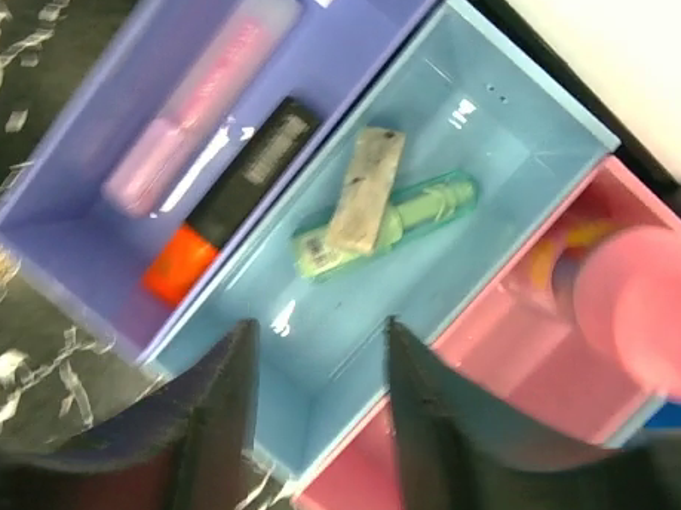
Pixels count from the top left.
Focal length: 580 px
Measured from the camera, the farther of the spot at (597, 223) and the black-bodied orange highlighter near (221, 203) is the black-bodied orange highlighter near (221, 203).
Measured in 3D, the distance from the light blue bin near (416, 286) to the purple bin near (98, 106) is 15.4 cm.
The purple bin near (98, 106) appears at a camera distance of 20.9 cm.
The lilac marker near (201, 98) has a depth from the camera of 24.8 cm.
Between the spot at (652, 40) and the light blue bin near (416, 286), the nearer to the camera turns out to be the spot at (652, 40).
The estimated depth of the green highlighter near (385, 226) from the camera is 25.9 cm.
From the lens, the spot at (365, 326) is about 27.8 cm away.
